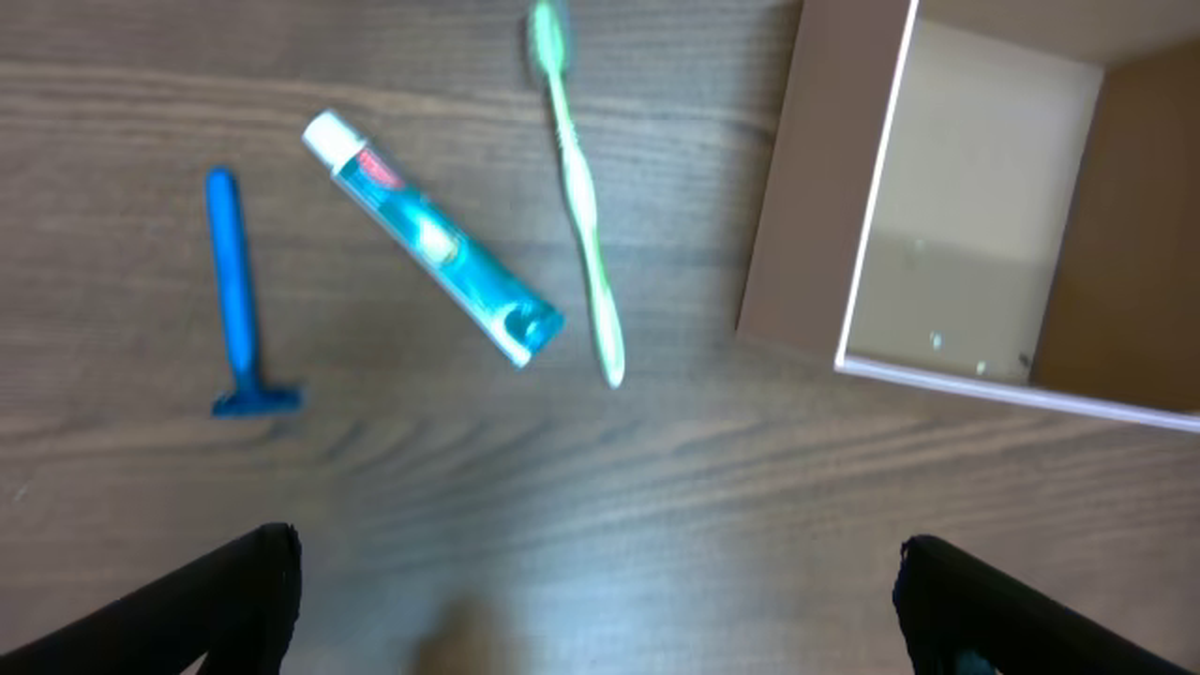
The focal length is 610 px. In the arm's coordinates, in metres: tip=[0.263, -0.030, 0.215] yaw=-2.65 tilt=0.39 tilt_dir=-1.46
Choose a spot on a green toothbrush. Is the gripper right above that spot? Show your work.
Green toothbrush: pixel (576, 188)
Going straight down, the gripper lands at: (535, 363)
Offset right in the picture ≈ 0.019 m
Offset up in the picture ≈ 0.087 m
Picture right, in the arm's axes = (cos(yaw), sin(yaw)) = (cos(-2.65), sin(-2.65)) = (-0.882, -0.472)
Picture up, in the arm's axes = (-sin(yaw), cos(yaw)) = (0.472, -0.882)
Move = offset right * picture right + offset up * picture up = 0.019 * (-0.882, -0.472) + 0.087 * (0.472, -0.882) = (0.024, -0.086) m
Goal = tip + move = (0.263, -0.030) + (0.024, -0.086) = (0.287, -0.116) m
Distance to move = sqrt(0.024^2 + (-0.086)^2) = 0.089 m
Lined up (within 0.02 m)? 0.089 >= 0.02, so no
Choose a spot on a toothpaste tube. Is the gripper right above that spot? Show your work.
Toothpaste tube: pixel (510, 312)
Going straight down, the gripper lands at: (535, 363)
Offset right in the picture ≈ -0.012 m
Offset up in the picture ≈ 0.027 m
Picture right, in the arm's axes = (cos(yaw), sin(yaw)) = (cos(-2.65), sin(-2.65)) = (-0.882, -0.472)
Picture up, in the arm's axes = (-sin(yaw), cos(yaw)) = (0.472, -0.882)
Move = offset right * picture right + offset up * picture up = -0.012 * (-0.882, -0.472) + 0.027 * (0.472, -0.882) = (0.023, -0.018) m
Goal = tip + move = (0.263, -0.030) + (0.023, -0.018) = (0.286, -0.048) m
Distance to move = sqrt(0.023^2 + (-0.018)^2) = 0.029 m
Lined up (within 0.02 m)? 0.029 >= 0.02, so no
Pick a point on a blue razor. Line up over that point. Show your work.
Blue razor: pixel (252, 402)
Going straight down, the gripper lands at: (535, 363)
Offset right in the picture ≈ -0.133 m
Offset up in the picture ≈ -0.016 m
Picture right, in the arm's axes = (cos(yaw), sin(yaw)) = (cos(-2.65), sin(-2.65)) = (-0.882, -0.472)
Picture up, in the arm's axes = (-sin(yaw), cos(yaw)) = (0.472, -0.882)
Move = offset right * picture right + offset up * picture up = -0.133 * (-0.882, -0.472) + (-0.016) * (0.472, -0.882) = (0.110, 0.077) m
Goal = tip + move = (0.263, -0.030) + (0.110, 0.077) = (0.373, 0.047) m
Distance to move = sqrt(0.110^2 + 0.077^2) = 0.134 m
Lined up to begin with (within 0.02 m)? 0.134 >= 0.02, so no
